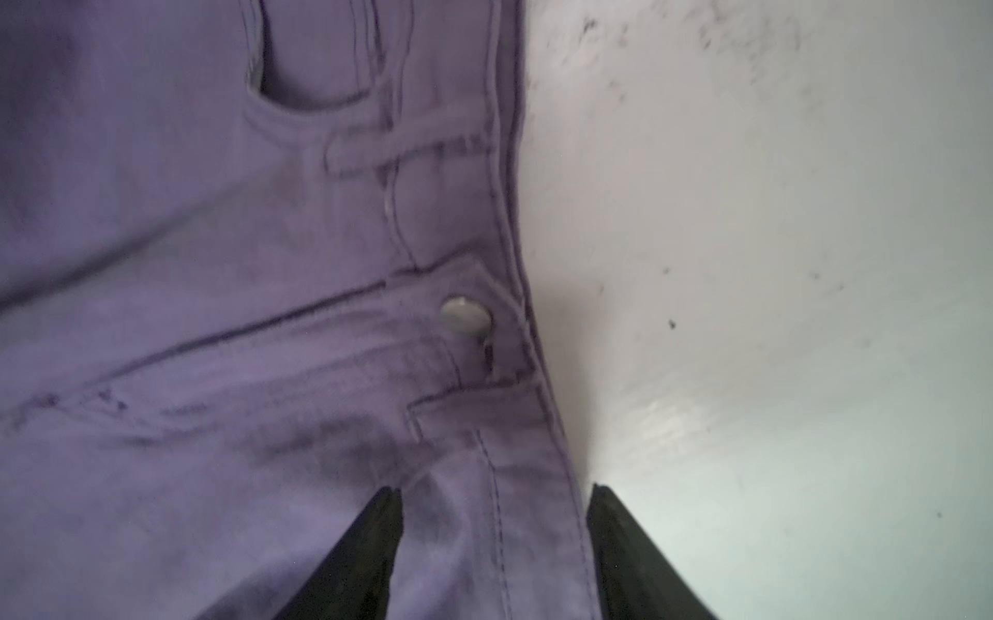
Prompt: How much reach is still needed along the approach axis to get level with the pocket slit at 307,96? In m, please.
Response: To be level with the pocket slit at 307,96, the gripper must still advance 0.080 metres.

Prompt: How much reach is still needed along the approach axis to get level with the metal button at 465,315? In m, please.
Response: To be level with the metal button at 465,315, the gripper must still advance 0.049 metres.

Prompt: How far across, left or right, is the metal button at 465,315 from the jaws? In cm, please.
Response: The side offset from the fingertips to the metal button at 465,315 works out to 1.1 centimetres left.

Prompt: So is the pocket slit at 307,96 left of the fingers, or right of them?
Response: To grasp the pocket slit at 307,96, the jaws have to slide left.

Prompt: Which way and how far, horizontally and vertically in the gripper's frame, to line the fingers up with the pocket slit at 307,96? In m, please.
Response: In the gripper's own frame, pointing the fingers straight at the pocket slit at 307,96 calls for a shift of 0.068 metres left and 0.095 metres up.

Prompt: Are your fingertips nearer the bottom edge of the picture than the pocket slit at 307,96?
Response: Yes.

